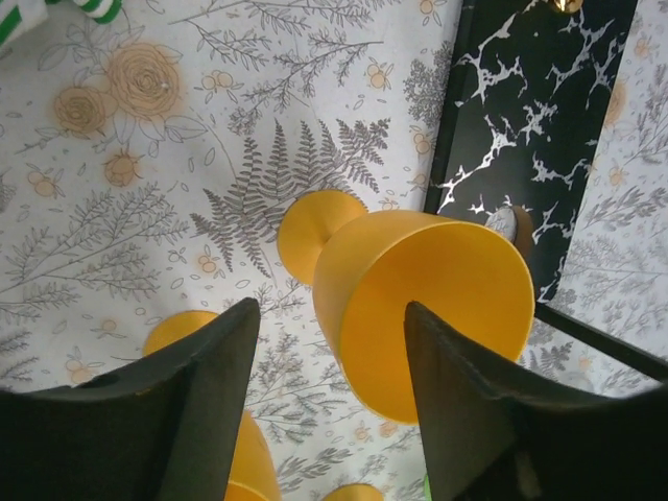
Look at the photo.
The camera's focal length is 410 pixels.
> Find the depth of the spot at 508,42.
28.6 cm.
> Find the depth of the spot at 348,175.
29.8 cm.
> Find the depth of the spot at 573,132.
32.2 cm.
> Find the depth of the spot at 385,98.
29.1 cm.
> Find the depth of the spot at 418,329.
12.1 cm.
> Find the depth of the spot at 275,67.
26.5 cm.
